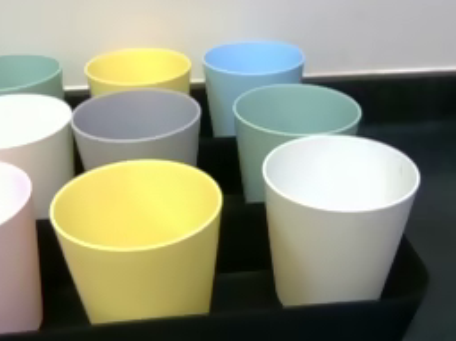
> For this image, determine the depth of the black tray at [251, 331]. Tell me briefly.
I'd estimate 26.9 centimeters.
> Report the point-to-point distance between the white cup at [342, 179] and the black tray at [251, 331]. Tell me briefly.
My estimate is 9.5 centimeters.
> To pick up the yellow cup at [136, 211], how wide is it across? Tell me briefly.
Looks like 6.5 centimeters.
